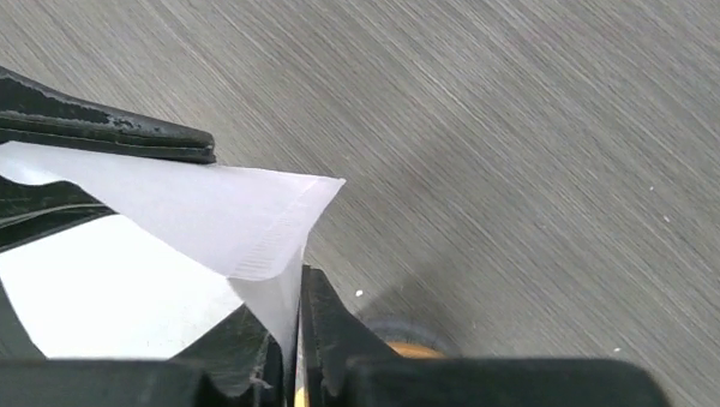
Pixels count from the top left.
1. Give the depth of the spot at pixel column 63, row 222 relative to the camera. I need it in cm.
Roughly 12.6 cm from the viewpoint.
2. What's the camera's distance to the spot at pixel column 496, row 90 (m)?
The camera is 0.367 m from the spot at pixel column 496, row 90.
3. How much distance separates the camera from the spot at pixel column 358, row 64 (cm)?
About 37.4 cm from the camera.
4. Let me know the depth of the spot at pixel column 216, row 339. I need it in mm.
It's 86 mm away.
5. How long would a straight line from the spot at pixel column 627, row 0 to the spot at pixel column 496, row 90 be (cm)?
My estimate is 10.0 cm.
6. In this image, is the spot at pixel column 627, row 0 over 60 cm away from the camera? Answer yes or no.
no
